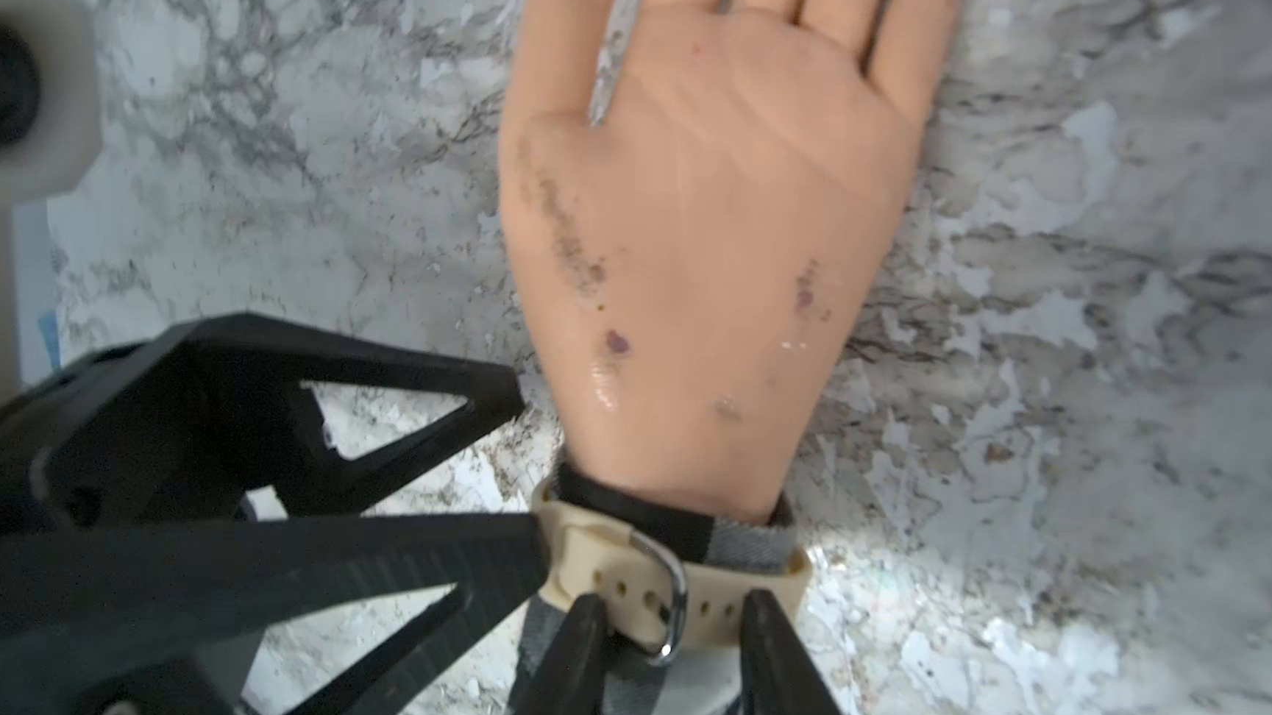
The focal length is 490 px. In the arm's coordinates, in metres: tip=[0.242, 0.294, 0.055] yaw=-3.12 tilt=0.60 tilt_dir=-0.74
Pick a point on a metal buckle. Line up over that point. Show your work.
Metal buckle: at (655, 661)
Going straight down, the gripper lands at: (744, 526)
Offset right in the picture ≈ 0.000 m
Offset up in the picture ≈ -0.004 m
Picture right, in the arm's axes = (cos(yaw), sin(yaw)) = (cos(-3.12), sin(-3.12)) = (-1.000, -0.022)
Picture up, in the arm's axes = (-sin(yaw), cos(yaw)) = (0.022, -1.000)
Move = offset right · picture right + offset up · picture up = 0.000 · (-1.000, -0.022) + (-0.004) · (0.022, -1.000) = (0.000, 0.004) m
New position = tip + move = (0.242, 0.294) + (0.000, 0.004) = (0.242, 0.298) m
Length of the move = √(0.000² + 0.004²) = 0.004 m
Already lined up (within 0.02 m)? 0.004 < 0.02, so yes
